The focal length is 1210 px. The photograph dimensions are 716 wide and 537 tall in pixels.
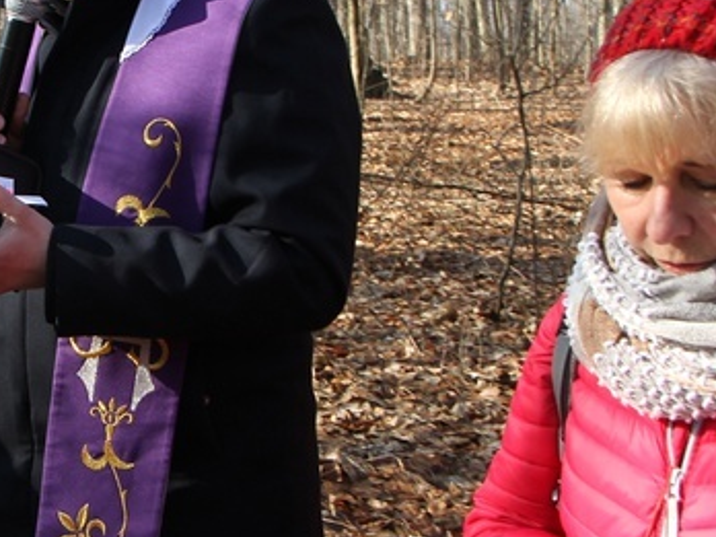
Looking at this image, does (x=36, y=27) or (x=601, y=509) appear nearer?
(x=601, y=509)

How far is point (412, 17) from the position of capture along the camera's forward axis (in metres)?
38.4

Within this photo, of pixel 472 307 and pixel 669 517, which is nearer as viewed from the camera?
pixel 669 517

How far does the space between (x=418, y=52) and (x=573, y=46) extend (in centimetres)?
1968

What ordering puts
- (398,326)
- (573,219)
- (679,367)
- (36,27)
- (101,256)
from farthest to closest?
(573,219) → (398,326) → (36,27) → (101,256) → (679,367)

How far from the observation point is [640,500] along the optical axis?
5.41 feet

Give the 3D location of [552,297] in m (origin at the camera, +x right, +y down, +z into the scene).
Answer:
(1.37, 0.20, 8.52)

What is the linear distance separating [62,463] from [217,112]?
0.66 metres

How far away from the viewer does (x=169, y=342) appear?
6.72 feet

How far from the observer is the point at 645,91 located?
4.98 ft

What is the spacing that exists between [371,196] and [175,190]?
9910mm

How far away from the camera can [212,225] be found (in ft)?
6.78

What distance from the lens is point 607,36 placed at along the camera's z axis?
66.6 inches

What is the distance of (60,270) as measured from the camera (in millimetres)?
1903

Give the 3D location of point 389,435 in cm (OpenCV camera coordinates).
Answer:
(16, 82, 600)

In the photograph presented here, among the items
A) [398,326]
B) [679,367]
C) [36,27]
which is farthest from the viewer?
[398,326]

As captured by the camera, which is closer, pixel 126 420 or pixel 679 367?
pixel 679 367

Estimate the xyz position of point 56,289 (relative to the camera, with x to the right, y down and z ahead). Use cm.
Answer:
(-47, 3, 191)

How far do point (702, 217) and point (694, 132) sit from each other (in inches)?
4.7

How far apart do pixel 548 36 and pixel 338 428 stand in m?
5.67

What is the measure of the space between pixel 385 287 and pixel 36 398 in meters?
6.59

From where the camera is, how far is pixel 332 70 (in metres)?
2.08

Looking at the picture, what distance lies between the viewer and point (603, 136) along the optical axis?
1.56 meters
